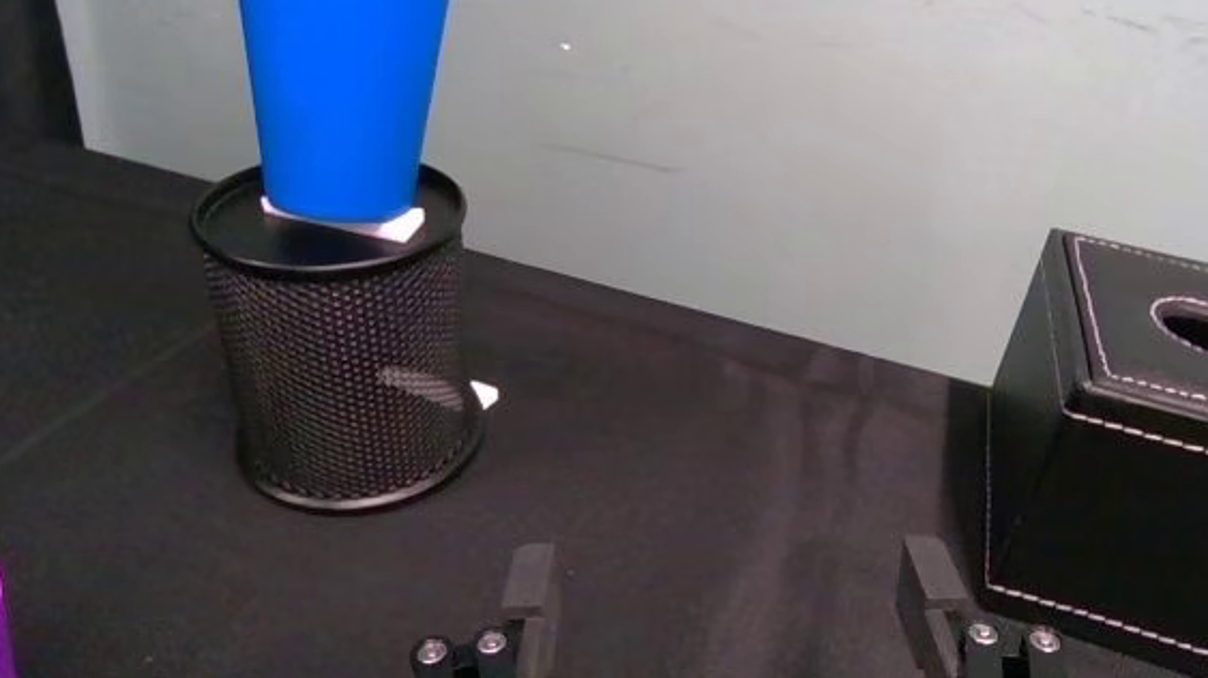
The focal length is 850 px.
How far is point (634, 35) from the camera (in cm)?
68.7
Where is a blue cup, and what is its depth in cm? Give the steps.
Position in the image: (346, 11)
Edge pixels: (248, 61), (432, 92)
Apparent size = sqrt((432 - 248)^2 + (92 - 61)^2) = 187 px
Physical size: about 5.0 cm
Distance = focal length * physical size / apparent size = 850 * 5.0 / 187 = 22.7 cm
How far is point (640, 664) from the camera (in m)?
0.25
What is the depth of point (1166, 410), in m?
0.23
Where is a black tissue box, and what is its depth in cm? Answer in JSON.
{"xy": [1170, 505], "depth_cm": 24.6}
